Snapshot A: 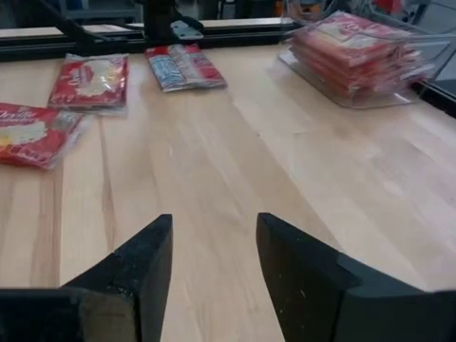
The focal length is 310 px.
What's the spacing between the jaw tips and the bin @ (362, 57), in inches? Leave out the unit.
16
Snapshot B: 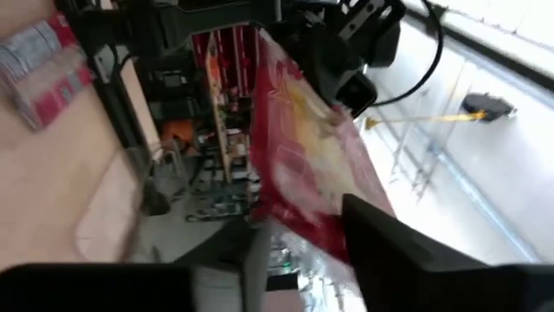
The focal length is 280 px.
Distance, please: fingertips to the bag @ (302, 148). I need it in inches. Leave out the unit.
1
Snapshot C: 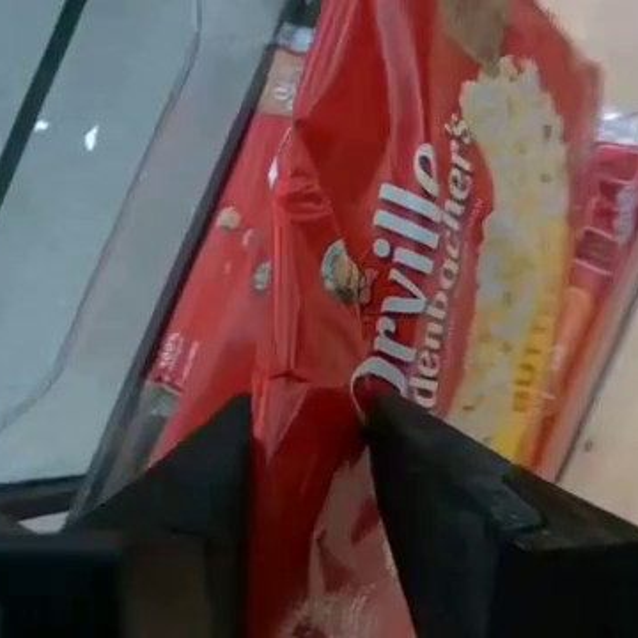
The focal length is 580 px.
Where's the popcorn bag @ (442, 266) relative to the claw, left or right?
right
